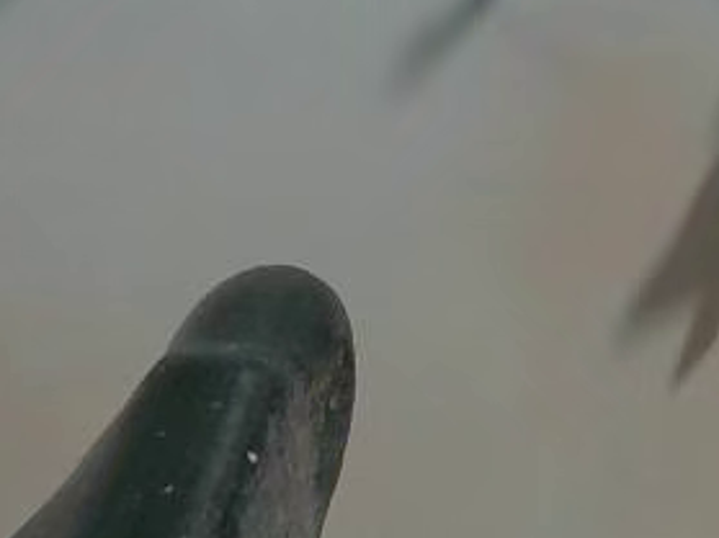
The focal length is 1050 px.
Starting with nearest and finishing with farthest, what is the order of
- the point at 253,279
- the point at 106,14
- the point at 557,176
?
1. the point at 253,279
2. the point at 106,14
3. the point at 557,176

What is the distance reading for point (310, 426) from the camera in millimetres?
87

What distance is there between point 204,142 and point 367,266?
0.112ft

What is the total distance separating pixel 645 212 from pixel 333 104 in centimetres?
6.4

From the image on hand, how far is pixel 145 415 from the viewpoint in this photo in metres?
0.074

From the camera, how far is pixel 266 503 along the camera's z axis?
0.072 meters

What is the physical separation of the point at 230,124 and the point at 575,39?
0.196 feet

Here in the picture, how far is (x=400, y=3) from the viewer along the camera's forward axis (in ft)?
0.537

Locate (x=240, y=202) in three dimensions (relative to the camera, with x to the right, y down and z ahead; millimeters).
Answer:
(-18, -11, 167)

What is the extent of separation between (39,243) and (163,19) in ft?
0.124

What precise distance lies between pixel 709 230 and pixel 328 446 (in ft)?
0.404

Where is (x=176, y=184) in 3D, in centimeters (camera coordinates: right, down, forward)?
(-2.7, -1.3, 16.3)

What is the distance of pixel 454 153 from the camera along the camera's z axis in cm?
17.5

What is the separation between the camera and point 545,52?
0.569 ft

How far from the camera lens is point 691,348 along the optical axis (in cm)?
20.4

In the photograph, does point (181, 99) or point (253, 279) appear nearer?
point (253, 279)

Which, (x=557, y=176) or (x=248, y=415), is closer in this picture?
(x=248, y=415)

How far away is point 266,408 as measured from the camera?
0.075 m

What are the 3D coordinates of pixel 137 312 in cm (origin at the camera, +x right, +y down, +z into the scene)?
(-3.4, 0.7, 16.8)

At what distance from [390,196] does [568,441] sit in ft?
0.214

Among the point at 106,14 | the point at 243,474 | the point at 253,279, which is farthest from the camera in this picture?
the point at 106,14

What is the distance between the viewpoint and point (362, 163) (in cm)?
17.0
